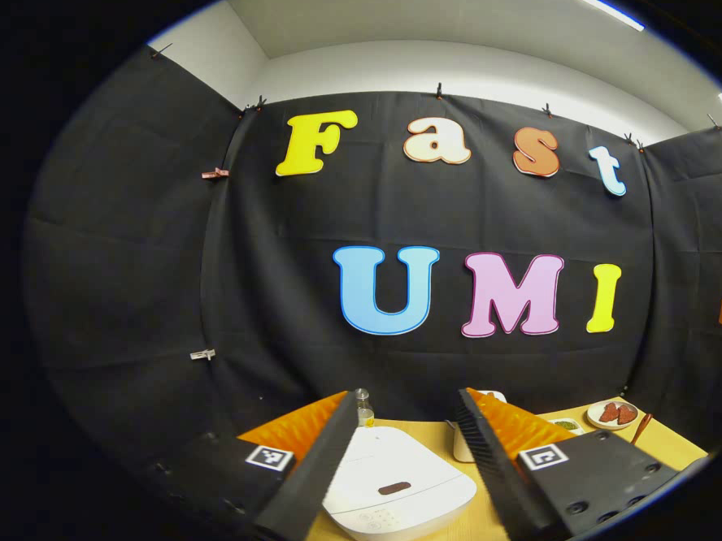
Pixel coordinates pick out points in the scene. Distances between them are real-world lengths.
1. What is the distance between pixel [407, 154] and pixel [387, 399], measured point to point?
95.7 cm
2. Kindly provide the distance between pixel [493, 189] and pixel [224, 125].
112.1 cm
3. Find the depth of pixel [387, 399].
78.1 cm
